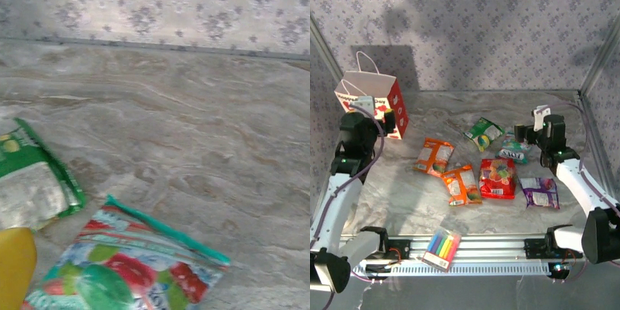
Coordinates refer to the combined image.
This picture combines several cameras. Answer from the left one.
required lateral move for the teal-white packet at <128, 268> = left
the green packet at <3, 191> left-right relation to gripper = left
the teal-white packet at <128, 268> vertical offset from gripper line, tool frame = down 13 centimeters
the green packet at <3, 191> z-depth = 27 centimeters
